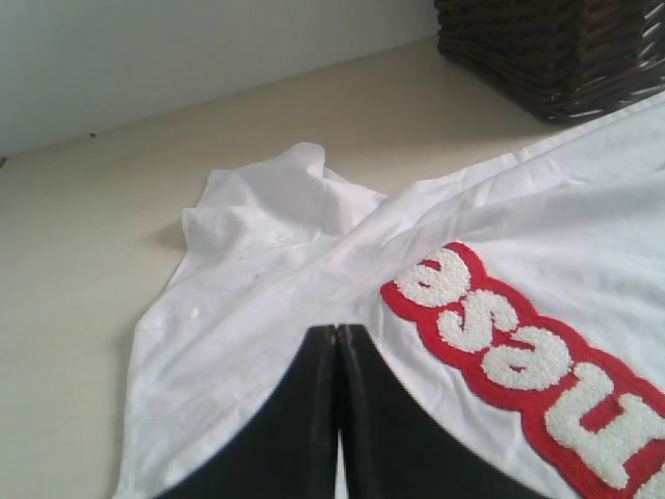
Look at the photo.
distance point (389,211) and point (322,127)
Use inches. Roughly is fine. I get 7 inches.
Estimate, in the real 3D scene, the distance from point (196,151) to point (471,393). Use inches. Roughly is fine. ~16 inches
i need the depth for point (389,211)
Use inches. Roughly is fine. About 16 inches from the camera.
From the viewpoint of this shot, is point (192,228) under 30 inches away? Yes.
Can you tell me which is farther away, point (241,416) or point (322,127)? Point (322,127), by depth.
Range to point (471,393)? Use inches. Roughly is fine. The camera is 10 inches from point (471,393).
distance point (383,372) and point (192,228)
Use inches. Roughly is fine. Best guess: 15 inches.
